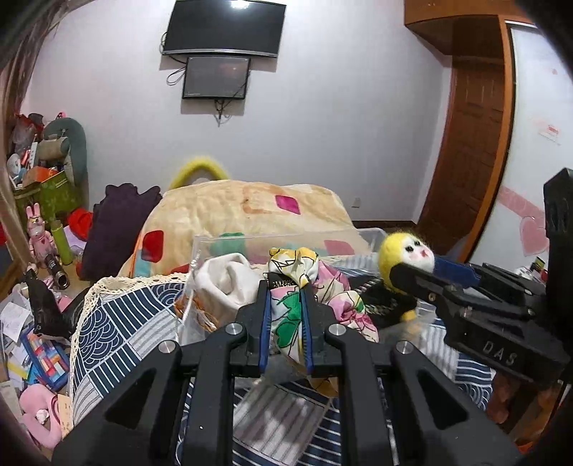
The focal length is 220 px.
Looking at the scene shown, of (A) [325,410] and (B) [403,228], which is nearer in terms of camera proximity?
(A) [325,410]

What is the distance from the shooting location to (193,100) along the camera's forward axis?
110.3 centimetres

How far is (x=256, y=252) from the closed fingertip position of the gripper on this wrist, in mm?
143

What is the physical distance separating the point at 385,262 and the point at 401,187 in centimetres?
210.4

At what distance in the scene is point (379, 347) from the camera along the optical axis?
0.071 meters

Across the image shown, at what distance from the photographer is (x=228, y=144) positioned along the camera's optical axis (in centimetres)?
132.5

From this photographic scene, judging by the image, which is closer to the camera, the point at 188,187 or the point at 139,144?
the point at 188,187

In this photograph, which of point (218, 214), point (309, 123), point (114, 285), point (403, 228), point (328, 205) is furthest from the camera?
point (403, 228)

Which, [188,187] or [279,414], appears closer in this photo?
[279,414]

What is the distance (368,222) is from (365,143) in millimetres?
758

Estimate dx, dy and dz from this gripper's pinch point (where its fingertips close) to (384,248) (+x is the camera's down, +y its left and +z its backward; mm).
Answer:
(-22, -73, -23)

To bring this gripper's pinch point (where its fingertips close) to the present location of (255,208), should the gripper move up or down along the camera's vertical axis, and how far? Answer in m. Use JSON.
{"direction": "up", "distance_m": 0.105}

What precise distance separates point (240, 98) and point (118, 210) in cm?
97.4

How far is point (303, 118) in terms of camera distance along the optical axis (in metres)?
1.365

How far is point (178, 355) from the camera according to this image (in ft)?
0.207

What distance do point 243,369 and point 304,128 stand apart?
1549 millimetres

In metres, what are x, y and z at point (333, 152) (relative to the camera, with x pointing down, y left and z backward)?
(-0.597, -0.348, -1.554)

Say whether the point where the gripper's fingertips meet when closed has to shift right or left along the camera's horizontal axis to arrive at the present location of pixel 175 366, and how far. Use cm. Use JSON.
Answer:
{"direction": "left", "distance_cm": 3.8}

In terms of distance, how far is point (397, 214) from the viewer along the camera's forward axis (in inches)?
82.52

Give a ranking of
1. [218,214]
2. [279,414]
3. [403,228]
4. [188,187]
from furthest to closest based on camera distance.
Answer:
[403,228]
[188,187]
[218,214]
[279,414]

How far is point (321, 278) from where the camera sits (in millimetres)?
132

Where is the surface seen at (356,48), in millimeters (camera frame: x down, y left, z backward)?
(-1356, -514, -1149)

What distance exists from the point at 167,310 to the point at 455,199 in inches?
87.97

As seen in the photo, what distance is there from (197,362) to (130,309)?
0.237m

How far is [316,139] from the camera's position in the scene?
4.831ft

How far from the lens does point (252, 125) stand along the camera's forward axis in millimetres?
1303

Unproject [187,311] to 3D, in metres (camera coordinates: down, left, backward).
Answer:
(0.063, 0.079, -0.155)
